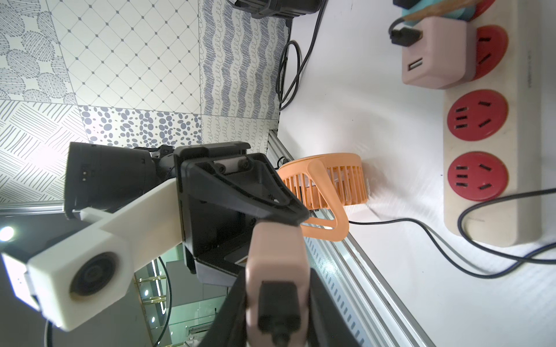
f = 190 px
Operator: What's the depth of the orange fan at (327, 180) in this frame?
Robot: About 23.6 centimeters
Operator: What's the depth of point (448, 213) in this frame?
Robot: About 17.5 centimeters
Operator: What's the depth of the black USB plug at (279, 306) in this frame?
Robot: About 6.5 centimeters
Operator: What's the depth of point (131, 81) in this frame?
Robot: About 58.6 centimeters
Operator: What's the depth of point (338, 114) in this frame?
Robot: About 36.5 centimeters
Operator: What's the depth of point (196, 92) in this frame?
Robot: About 64.8 centimeters
